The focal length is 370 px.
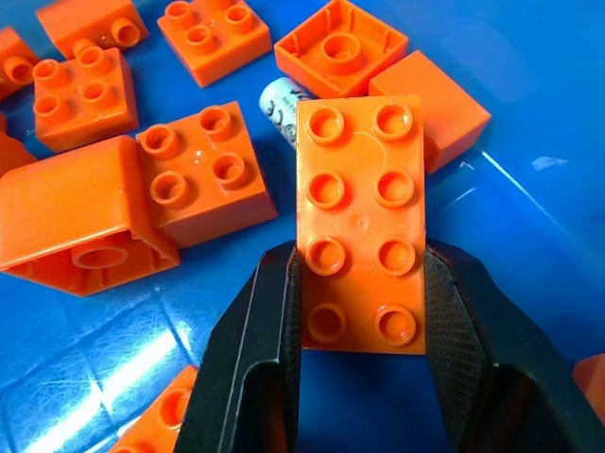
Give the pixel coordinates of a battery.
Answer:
(280,107)

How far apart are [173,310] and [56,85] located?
0.090 meters

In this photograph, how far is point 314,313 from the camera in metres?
0.087

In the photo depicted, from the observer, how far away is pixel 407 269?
0.274 feet

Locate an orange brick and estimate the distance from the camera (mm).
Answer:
(361, 236), 88 mm

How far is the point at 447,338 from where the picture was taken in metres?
0.071

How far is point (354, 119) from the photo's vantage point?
9.2 centimetres

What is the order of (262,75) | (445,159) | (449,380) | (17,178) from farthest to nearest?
(262,75) → (445,159) → (17,178) → (449,380)

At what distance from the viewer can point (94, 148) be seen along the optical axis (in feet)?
0.310

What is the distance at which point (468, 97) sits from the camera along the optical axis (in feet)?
0.362

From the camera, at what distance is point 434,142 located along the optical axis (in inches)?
4.22

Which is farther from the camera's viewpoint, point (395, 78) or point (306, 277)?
point (395, 78)

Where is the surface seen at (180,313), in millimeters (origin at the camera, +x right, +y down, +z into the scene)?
(-35, 26, 109)

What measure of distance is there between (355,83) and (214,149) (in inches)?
2.04

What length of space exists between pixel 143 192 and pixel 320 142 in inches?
1.93

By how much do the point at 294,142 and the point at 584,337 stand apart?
9.7 cm

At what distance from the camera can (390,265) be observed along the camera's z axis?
0.282ft

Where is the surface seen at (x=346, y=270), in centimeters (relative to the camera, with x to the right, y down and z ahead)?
(1.1, 1.0, 8.7)

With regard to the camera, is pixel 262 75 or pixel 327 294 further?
pixel 262 75
